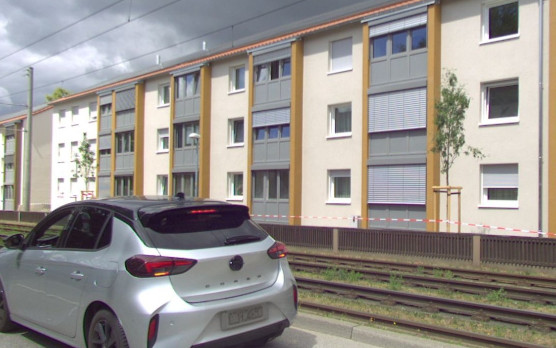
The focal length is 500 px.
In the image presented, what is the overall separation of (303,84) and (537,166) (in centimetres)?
1055

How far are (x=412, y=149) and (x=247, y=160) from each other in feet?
30.8

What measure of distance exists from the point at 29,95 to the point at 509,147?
106 feet

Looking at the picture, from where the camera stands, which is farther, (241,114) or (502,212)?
(241,114)

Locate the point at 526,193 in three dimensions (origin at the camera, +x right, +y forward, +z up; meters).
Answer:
(7.72, 15.06, -0.59)

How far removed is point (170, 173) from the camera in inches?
1129

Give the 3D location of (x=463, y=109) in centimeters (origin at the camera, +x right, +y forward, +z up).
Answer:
(526, 1390, 178)

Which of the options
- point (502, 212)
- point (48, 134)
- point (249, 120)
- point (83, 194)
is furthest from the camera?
point (48, 134)

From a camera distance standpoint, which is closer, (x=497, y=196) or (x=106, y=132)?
(x=497, y=196)

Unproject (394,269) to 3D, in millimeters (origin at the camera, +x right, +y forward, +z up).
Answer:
(2607, 11036, -2078)

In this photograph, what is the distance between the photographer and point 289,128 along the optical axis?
71.9 ft

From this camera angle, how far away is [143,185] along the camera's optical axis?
104ft

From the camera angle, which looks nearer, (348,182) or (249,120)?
(348,182)

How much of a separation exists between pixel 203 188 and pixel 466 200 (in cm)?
1430

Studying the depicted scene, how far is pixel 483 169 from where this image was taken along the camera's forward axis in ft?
53.3

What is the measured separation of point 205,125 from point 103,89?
13875 mm

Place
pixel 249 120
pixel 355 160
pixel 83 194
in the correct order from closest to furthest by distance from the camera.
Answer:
pixel 355 160 < pixel 249 120 < pixel 83 194

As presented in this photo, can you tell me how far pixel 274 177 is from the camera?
2458cm

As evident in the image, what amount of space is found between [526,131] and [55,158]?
1431 inches

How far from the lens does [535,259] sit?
31.7ft

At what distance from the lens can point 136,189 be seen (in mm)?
31363

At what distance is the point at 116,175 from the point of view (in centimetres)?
3321

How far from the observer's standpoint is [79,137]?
3842 centimetres
